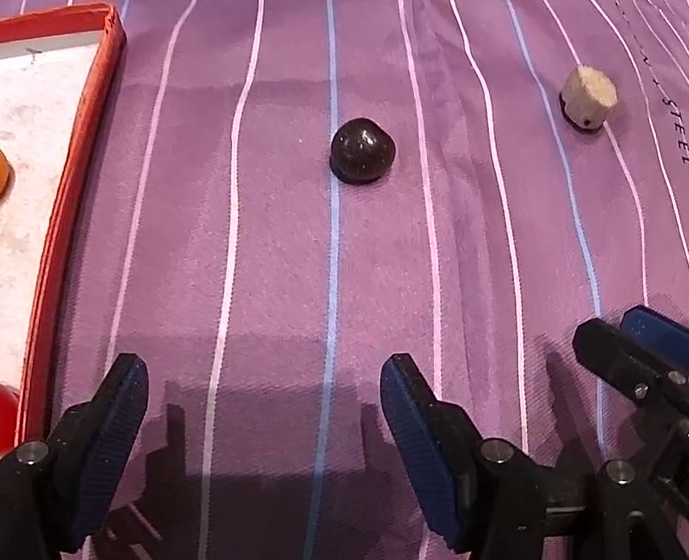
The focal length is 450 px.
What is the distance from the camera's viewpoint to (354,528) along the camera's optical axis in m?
0.151

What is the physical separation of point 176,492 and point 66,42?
25.3cm

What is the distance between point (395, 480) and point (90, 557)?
125 millimetres

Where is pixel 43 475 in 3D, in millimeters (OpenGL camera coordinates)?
(-54, -39, -64)

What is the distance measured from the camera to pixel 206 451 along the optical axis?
0.155 meters

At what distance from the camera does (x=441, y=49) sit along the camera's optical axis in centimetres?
22.9

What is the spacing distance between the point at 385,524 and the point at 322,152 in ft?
0.525

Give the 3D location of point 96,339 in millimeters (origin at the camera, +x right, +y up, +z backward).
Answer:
(-99, -26, -161)

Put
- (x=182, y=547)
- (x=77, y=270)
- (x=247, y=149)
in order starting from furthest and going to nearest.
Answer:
(x=247, y=149)
(x=77, y=270)
(x=182, y=547)

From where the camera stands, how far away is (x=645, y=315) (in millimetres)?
163

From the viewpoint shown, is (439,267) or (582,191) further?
(582,191)

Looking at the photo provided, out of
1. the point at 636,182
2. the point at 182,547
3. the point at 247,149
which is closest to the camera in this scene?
the point at 182,547

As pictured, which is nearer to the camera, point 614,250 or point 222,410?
point 222,410

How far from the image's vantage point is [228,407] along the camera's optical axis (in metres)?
0.161

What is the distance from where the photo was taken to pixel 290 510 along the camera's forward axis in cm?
15.1

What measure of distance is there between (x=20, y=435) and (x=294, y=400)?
4.08 inches

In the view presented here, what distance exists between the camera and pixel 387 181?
0.198m

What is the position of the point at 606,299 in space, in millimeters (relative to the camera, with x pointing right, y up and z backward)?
(129, -12, -192)

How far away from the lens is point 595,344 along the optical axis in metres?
0.146

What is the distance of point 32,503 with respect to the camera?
0.056 meters

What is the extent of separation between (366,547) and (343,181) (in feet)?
0.499

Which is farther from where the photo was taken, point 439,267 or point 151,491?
point 439,267

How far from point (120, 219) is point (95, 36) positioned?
0.416 ft
